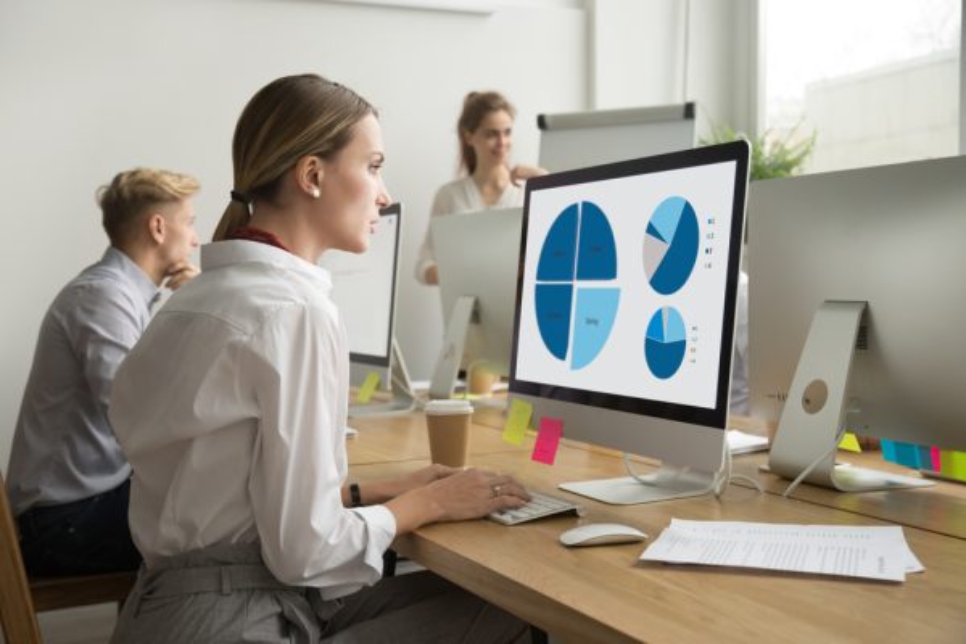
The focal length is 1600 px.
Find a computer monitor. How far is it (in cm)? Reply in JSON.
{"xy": [633, 313], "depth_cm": 226.9}
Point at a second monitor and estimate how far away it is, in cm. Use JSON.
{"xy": [372, 313], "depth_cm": 324.8}
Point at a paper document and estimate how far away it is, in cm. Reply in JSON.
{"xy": [789, 548], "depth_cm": 195.5}
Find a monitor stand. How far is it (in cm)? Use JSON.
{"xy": [826, 408], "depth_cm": 230.4}
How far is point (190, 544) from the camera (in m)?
2.022
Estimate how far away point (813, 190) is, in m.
2.326
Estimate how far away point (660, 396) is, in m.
2.213
